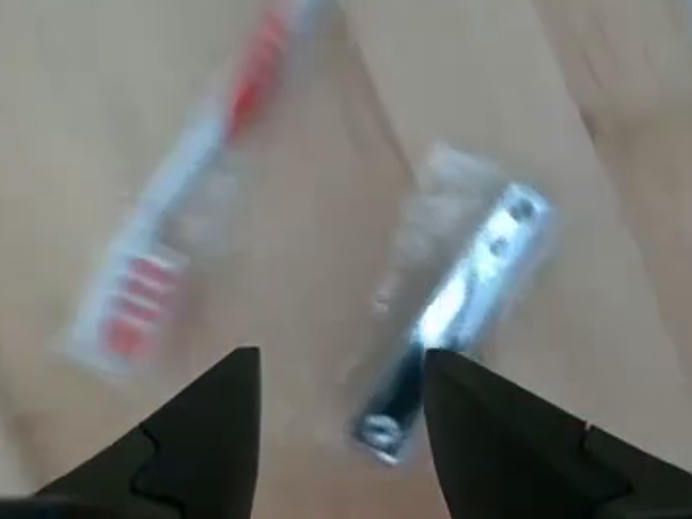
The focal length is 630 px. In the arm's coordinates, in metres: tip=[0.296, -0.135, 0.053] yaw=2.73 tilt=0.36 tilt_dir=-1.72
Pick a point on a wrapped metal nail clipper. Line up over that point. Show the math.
Wrapped metal nail clipper: pixel (449, 313)
Going straight down, the gripper lands at: (350, 343)
Gap right in the image ~ 0.026 m
Gap up in the image ~ 0.008 m
Image right, in the arm's axes = (cos(yaw), sin(yaw)) = (cos(2.73), sin(2.73)) = (-0.916, 0.400)
Image up, in the arm's axes = (-sin(yaw), cos(yaw)) = (-0.400, -0.916)
Move = gap right * image right + gap up * image up = 0.026 * (-0.916, 0.400) + 0.008 * (-0.400, -0.916) = (-0.027, 0.003) m
New position = tip + move = (0.296, -0.135) + (-0.027, 0.003) = (0.269, -0.132) m
Length of the move = sqrt((-0.027)**2 + 0.003**2) = 0.027 m
Already lined up (within 0.02 m)? 0.027 >= 0.02, so no
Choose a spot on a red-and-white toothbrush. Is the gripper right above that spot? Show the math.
Red-and-white toothbrush: pixel (172, 183)
Going straight down, the gripper lands at: (350, 343)
Gap right in the image ~ -0.046 m
Gap up in the image ~ 0.043 m
Image right, in the arm's axes = (cos(yaw), sin(yaw)) = (cos(2.73), sin(2.73)) = (-0.916, 0.400)
Image up, in the arm's axes = (-sin(yaw), cos(yaw)) = (-0.400, -0.916)
Move = gap right * image right + gap up * image up = -0.046 * (-0.916, 0.400) + 0.043 * (-0.400, -0.916) = (0.025, -0.058) m
New position = tip + move = (0.296, -0.135) + (0.025, -0.058) = (0.321, -0.193) m
Length of the move = sqrt(0.025**2 + (-0.058)**2) = 0.063 m
Lined up (within 0.02 m)? 0.063 >= 0.02, so no
